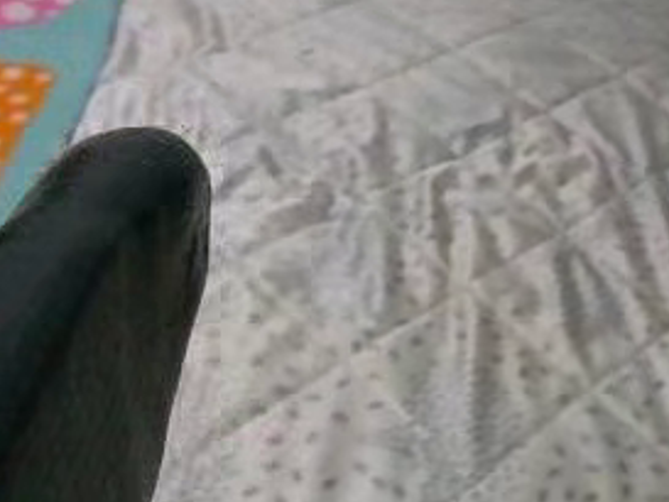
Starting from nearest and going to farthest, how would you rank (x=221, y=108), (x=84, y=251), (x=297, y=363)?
(x=84, y=251)
(x=297, y=363)
(x=221, y=108)

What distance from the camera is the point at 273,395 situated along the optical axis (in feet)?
1.754

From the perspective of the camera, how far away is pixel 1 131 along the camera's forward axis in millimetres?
651

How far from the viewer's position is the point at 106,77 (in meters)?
0.703

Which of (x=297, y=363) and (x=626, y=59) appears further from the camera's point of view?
(x=626, y=59)

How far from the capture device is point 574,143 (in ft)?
2.353

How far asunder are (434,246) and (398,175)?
0.067 m

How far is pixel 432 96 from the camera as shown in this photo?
0.737 meters

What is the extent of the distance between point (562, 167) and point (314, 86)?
18.9 centimetres

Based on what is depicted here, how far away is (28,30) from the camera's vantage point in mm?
726

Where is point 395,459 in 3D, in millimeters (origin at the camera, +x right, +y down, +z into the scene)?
(32, 104, 516)

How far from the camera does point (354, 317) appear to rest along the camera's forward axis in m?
0.578

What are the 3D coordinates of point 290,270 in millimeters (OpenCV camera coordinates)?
(-25, 11, 599)

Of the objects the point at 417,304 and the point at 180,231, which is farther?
the point at 417,304

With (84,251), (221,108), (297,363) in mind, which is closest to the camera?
(84,251)

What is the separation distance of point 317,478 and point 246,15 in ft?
1.331

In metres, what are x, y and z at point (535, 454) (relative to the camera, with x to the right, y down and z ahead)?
(0.105, 0.106, 0.527)

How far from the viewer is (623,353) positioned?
1.905 ft

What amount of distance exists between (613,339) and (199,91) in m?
0.329

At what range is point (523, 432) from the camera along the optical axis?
1.758ft

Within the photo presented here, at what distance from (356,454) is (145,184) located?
44.0cm

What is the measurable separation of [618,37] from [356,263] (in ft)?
1.239

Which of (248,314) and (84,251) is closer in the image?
(84,251)
